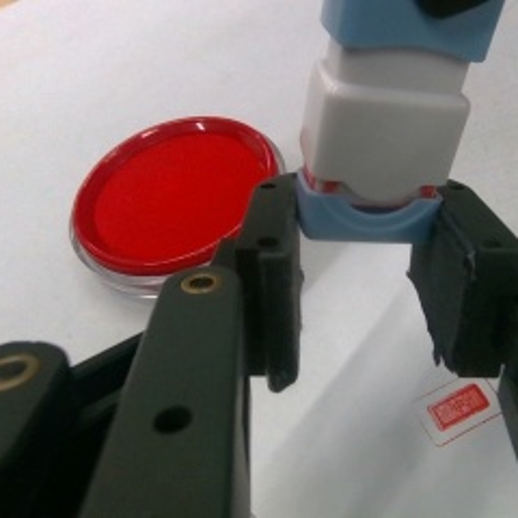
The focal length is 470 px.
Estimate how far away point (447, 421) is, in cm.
12.3
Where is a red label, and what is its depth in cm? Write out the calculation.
Location: (465, 404)
Edge pixels: (435, 418), (481, 395)
Apparent size = √((481 - 435)² + (418 - 395)²) = 51 px
True size ≈ 1.4 cm
Distance = focal length · true size / apparent size = 470 · 1.4 / 51 = 12.9 cm
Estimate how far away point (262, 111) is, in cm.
21.5
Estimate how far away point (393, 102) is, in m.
0.09
